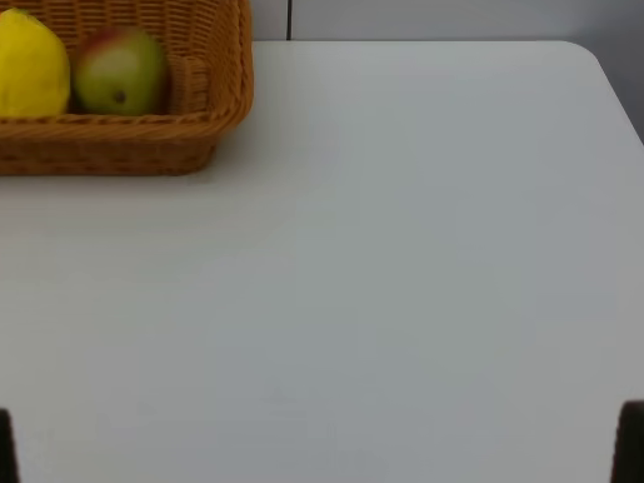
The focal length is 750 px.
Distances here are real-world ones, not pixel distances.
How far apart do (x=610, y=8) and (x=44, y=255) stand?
20.73 inches

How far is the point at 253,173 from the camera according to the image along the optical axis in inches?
22.00

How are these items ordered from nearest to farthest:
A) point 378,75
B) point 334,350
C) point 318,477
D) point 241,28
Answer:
point 318,477
point 334,350
point 241,28
point 378,75

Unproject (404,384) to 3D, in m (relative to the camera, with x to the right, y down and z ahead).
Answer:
(0.048, 0.083, 0.439)

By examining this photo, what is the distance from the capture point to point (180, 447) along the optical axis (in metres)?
0.40

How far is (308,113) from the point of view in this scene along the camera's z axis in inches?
24.12

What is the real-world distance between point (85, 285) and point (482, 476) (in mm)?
264

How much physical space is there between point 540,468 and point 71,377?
26.4 centimetres

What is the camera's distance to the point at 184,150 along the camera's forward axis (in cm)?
52.8

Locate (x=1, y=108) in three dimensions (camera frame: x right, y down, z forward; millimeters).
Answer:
(-216, -90, 507)

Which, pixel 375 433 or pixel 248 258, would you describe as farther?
pixel 248 258

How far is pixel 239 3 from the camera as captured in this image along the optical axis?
23.28 inches

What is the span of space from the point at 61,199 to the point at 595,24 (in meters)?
0.49

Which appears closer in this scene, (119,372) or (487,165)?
(119,372)

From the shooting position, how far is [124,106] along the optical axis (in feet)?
1.81

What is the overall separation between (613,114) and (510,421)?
0.32 m

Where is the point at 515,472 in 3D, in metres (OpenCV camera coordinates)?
(0.103, 0.123, 0.406)

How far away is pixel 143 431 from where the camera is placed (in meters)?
0.41

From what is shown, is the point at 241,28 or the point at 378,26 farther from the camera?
the point at 378,26

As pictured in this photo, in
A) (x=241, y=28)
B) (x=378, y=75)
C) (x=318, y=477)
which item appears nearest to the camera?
(x=318, y=477)

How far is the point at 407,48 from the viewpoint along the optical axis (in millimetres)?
686

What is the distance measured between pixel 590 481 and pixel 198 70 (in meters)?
0.44

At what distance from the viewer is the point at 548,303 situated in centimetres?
49.0
